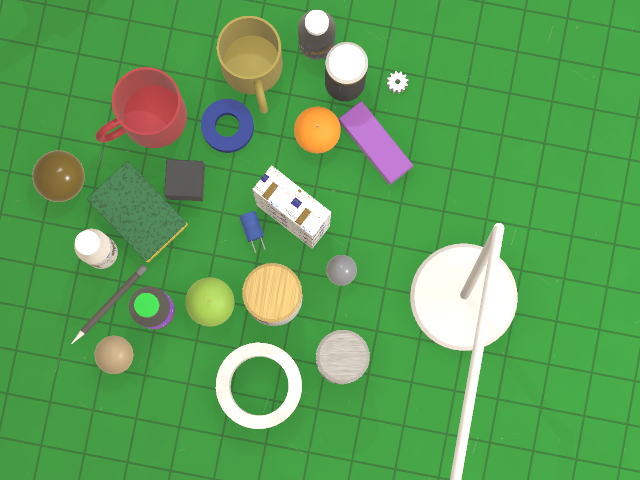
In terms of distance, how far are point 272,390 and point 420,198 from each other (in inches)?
12.48

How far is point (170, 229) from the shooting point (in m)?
2.180

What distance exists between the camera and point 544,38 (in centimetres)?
223.4

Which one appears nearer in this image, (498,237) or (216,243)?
(498,237)

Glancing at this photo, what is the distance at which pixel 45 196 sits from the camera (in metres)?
2.166

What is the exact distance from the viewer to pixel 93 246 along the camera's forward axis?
81.33 inches

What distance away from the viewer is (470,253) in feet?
7.179

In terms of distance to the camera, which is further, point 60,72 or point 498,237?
point 60,72

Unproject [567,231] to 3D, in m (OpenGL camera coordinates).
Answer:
(0.324, 0.011, -2.210)

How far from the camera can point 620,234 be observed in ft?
7.249

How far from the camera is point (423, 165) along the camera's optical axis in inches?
87.28

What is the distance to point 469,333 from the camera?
217.8 cm

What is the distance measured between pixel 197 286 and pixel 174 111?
240 mm

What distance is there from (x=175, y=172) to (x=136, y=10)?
0.770 feet

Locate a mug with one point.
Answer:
[250, 56]

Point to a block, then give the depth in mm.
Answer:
[184,180], 2166 mm

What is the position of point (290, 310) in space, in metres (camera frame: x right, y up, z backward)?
(-0.037, -0.087, -2.088)

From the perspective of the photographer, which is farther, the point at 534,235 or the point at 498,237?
the point at 534,235

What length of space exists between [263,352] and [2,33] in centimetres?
55.0
